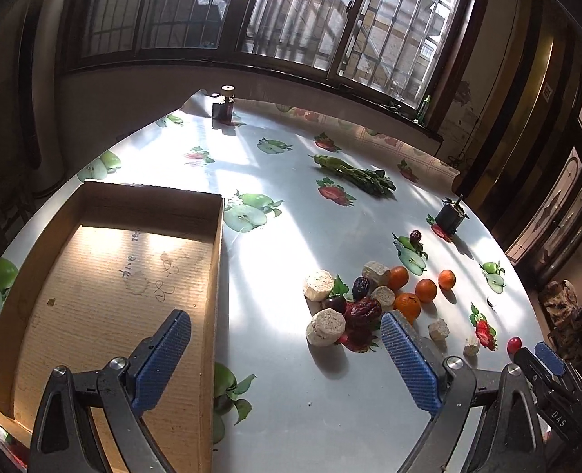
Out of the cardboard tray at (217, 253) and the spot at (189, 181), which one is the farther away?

The spot at (189, 181) sits farther back.

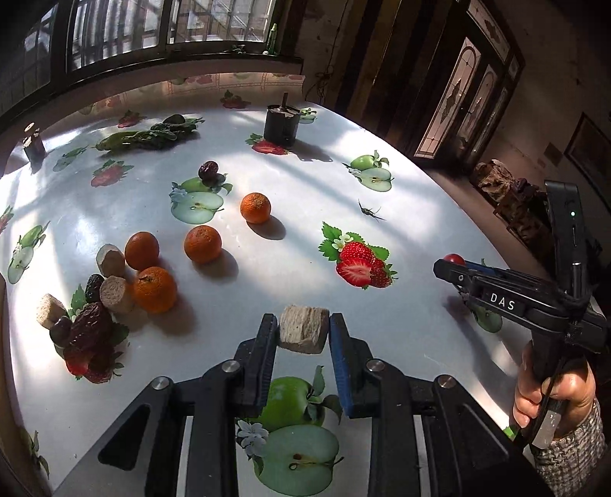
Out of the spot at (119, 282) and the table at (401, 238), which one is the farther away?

The table at (401, 238) sits farther back.

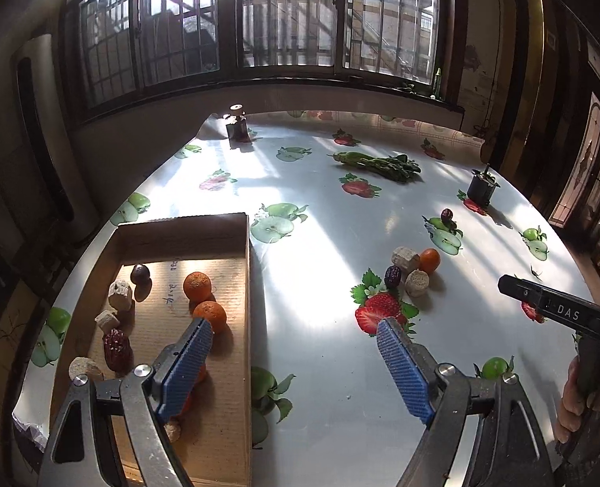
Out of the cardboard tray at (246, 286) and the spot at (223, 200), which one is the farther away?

The spot at (223, 200) sits farther back.

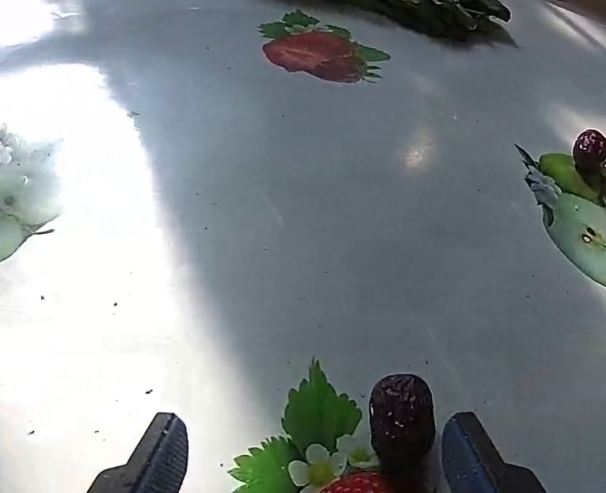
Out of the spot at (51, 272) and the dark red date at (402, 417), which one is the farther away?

The spot at (51, 272) sits farther back.

